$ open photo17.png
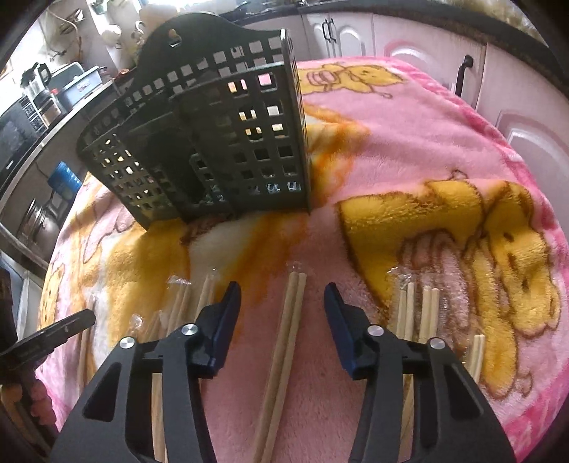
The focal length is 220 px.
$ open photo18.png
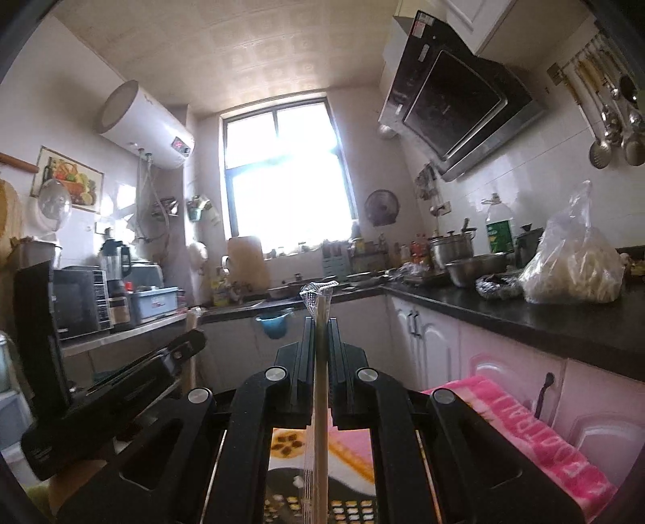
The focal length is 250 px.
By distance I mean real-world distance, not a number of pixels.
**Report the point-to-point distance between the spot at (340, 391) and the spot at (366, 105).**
260.6 cm

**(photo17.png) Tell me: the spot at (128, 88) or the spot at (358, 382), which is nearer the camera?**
the spot at (358, 382)

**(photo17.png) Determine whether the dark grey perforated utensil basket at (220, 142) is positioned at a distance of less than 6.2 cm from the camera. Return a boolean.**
false

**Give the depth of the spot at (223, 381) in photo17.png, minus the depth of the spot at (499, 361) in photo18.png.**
-30.9 cm

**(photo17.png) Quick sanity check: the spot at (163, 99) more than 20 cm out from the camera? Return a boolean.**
false

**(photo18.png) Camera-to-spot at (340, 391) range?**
7.2 cm

